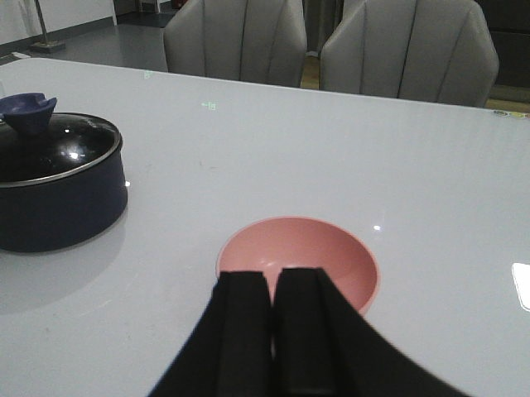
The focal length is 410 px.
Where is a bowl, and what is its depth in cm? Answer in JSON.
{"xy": [271, 244], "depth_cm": 39.7}
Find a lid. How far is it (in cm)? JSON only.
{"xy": [76, 142], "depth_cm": 44.1}
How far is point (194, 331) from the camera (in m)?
0.086
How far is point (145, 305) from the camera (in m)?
0.374
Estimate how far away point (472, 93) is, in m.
1.092
